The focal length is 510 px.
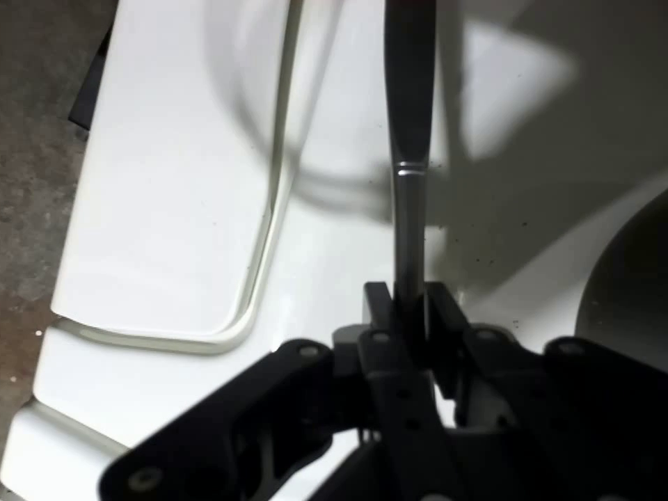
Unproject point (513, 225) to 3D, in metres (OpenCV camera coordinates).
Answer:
(0.101, -0.014, 0.293)

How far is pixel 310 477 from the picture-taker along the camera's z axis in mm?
292

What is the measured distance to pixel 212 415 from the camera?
0.318 ft

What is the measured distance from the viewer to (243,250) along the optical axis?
0.280 metres

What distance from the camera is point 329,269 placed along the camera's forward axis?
0.278 meters

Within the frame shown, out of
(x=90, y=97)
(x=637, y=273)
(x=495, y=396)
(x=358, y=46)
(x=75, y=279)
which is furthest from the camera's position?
(x=90, y=97)

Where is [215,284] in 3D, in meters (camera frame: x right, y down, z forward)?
(-0.067, 0.019, 0.286)

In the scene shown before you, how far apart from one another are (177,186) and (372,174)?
0.112 meters

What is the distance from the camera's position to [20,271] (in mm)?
1125

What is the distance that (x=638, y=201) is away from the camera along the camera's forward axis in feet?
1.001

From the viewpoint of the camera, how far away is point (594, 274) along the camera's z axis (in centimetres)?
30.7

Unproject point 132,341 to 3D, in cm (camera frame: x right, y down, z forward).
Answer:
(-12.1, 5.5, 30.3)

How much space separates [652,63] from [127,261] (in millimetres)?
321

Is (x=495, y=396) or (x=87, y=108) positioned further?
(x=87, y=108)

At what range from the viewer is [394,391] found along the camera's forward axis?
0.098m

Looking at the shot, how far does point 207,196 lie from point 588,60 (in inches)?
8.74

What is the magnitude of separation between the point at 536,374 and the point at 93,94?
1.058 meters

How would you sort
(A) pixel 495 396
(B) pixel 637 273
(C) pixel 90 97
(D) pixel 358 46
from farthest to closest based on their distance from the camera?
(C) pixel 90 97 > (B) pixel 637 273 > (D) pixel 358 46 > (A) pixel 495 396

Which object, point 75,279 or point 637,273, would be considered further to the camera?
point 75,279

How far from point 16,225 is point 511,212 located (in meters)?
1.149

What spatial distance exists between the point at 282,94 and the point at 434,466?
23.2 cm

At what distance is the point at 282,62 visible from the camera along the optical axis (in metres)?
0.272

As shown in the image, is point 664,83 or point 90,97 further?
point 90,97
